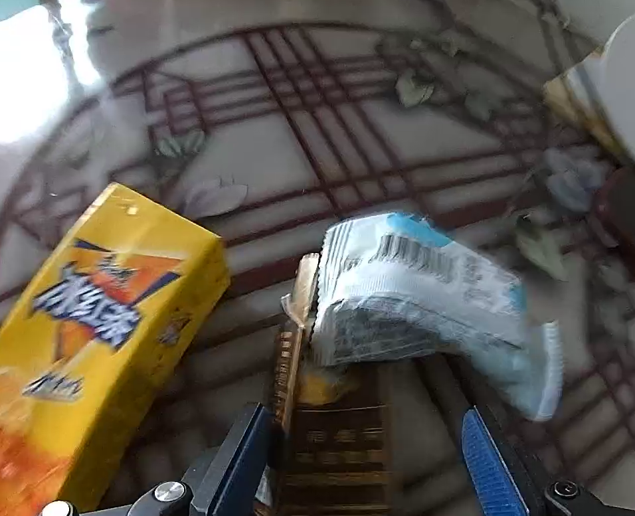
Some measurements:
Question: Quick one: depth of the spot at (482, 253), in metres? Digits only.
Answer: 0.197

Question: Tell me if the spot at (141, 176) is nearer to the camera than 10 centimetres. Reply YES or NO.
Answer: NO

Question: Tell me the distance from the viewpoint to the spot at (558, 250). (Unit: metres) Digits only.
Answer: 0.205

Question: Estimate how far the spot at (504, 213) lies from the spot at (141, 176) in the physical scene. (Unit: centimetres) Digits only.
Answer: 20.0

